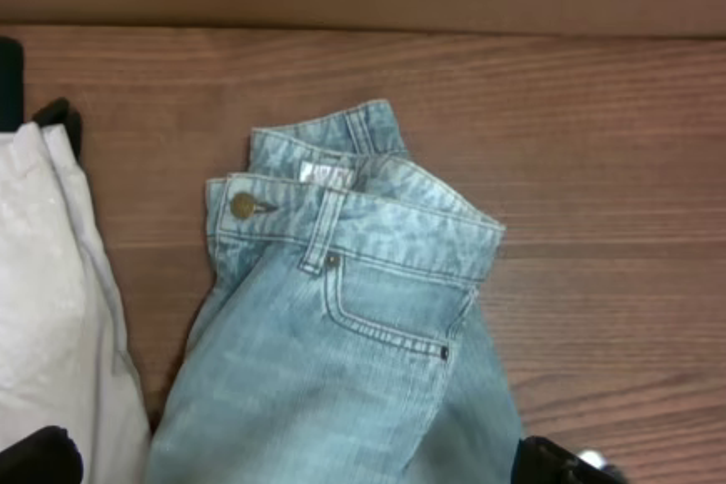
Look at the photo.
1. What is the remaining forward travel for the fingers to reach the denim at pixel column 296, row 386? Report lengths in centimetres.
17.3 cm
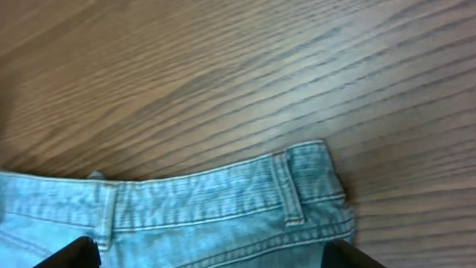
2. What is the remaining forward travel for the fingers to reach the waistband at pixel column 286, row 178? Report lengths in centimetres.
13.1 cm
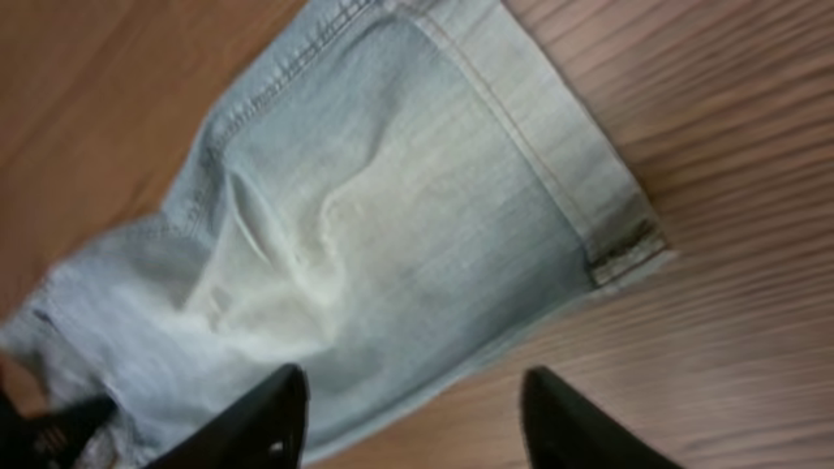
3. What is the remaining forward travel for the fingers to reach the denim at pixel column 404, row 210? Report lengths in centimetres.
16.2 cm
